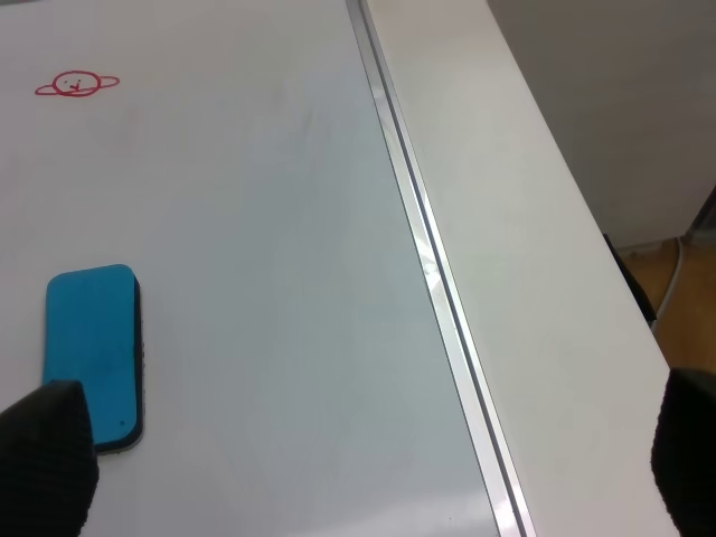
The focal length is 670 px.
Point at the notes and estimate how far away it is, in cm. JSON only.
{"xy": [74, 84], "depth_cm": 58.1}
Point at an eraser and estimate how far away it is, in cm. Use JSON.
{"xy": [93, 352], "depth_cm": 40.0}
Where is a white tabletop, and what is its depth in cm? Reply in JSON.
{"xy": [537, 224], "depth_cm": 46.8}
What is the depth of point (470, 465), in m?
0.362
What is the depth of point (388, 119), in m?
0.542
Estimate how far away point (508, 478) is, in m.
0.358
